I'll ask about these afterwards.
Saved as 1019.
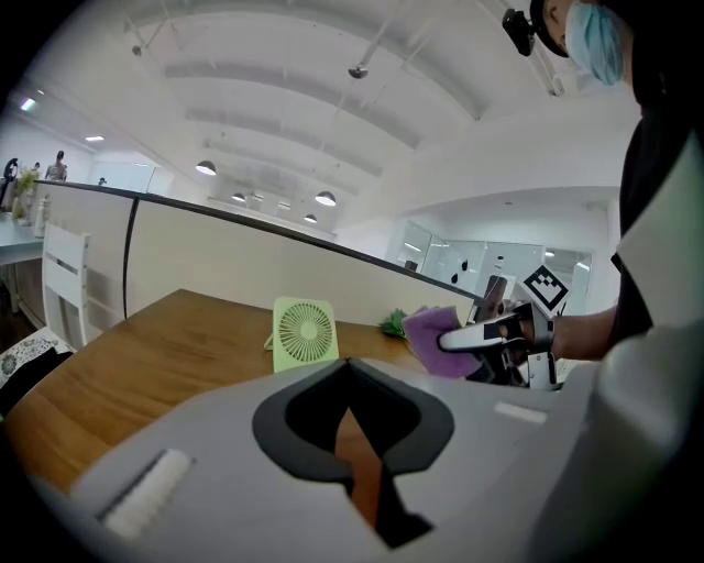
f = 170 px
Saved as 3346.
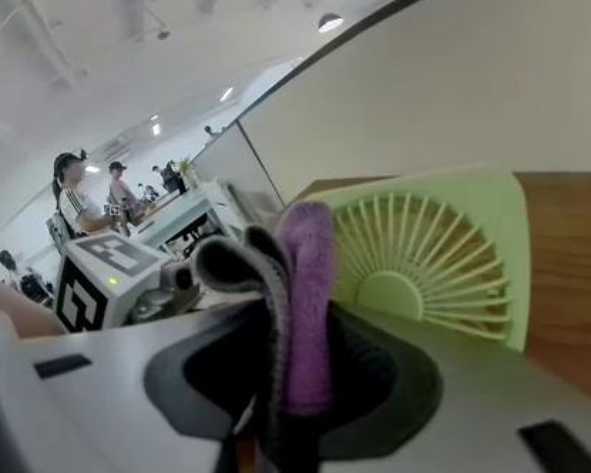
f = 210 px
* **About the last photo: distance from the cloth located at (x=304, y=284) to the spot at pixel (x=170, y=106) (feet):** 14.4
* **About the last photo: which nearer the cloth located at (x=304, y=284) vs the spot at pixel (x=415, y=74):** cloth located at (x=304, y=284)
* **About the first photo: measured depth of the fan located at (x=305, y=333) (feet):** 1.0
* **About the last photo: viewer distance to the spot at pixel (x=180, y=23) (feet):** 7.6
